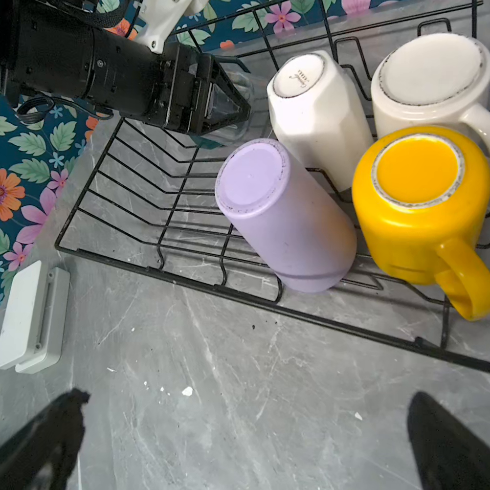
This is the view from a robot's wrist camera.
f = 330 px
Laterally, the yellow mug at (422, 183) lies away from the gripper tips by 11.2cm to the right.
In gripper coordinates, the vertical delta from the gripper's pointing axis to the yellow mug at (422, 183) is 1.6cm up.
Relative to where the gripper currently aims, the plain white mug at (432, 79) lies 14.6cm to the right and 6.5cm up.
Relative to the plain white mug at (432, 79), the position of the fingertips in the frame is lower.
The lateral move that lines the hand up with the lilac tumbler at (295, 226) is 4.1cm to the right.
